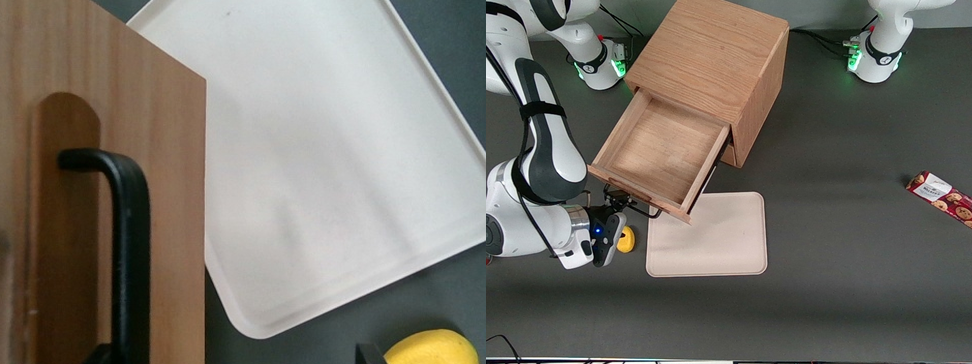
Input: How far do I shift left or right to line up with the thin black bar handle at column 132, row 276? Give it in mm. A rough figure will do. Return JSON. Count right as positive.
Output: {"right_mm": -32}
Input: How far do I shift left or right to line up with the drawer at column 69, row 203? Give it in mm. A rough figure will do. Return JSON. Positive means right.
Output: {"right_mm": -62}
Input: Teleop check: in the wrist view, should I jog up or down to line up with the thin black bar handle at column 132, row 276, and how far? Give it in mm. A rough figure will do. Return JSON. Positive means down.
Output: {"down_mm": -35}
Input: Distance of the thin black bar handle at column 132, row 276 from the lens? Give it in mm. A rough figure will do. Return JSON.
Output: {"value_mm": 130}
